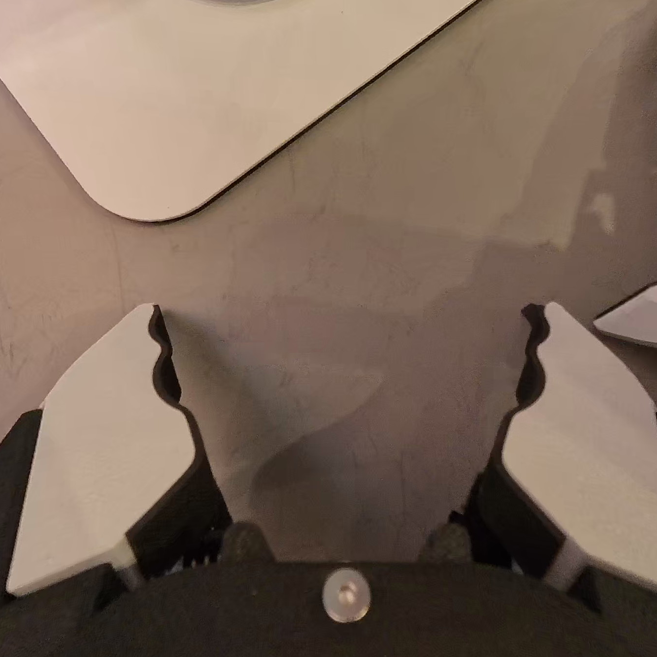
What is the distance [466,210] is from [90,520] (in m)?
0.134

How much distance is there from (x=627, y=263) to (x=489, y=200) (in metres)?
0.053

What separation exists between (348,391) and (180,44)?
0.140 m

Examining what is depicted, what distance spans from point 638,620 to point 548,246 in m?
0.115

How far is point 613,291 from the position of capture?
0.132 m

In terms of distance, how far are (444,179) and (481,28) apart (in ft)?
0.200

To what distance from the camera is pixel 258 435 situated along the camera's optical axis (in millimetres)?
135

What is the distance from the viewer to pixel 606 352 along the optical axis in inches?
3.64

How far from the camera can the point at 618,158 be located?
13.6 cm

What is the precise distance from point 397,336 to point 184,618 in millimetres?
102

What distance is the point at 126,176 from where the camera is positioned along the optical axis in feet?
0.467

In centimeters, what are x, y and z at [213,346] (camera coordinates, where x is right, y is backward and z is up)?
(-3.9, -13.8, -0.6)

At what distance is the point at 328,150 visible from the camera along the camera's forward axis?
143mm

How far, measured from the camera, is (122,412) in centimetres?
8.2

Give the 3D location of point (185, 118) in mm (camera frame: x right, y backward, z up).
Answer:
(-51, -143, 76)

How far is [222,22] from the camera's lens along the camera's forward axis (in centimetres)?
14.5

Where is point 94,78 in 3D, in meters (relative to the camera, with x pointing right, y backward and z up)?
(-0.084, -0.146, 0.091)

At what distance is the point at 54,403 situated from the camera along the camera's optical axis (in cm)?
8.3
